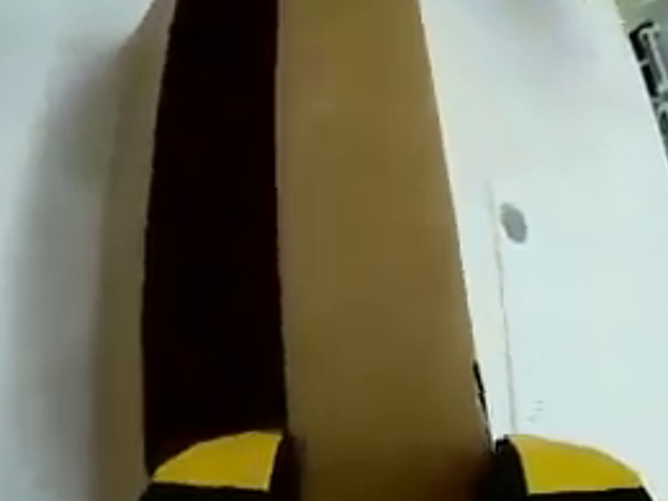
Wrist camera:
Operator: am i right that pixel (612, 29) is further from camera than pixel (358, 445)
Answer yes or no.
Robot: Yes.
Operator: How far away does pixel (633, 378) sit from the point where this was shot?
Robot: Roughly 555 mm.
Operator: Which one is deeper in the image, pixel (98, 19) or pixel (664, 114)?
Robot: Pixel (664, 114).
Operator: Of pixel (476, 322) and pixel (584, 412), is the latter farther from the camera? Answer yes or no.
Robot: Yes.
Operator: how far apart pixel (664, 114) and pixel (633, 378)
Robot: Roughly 2559 mm.
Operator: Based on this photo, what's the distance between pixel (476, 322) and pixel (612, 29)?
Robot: Roughly 844 mm.
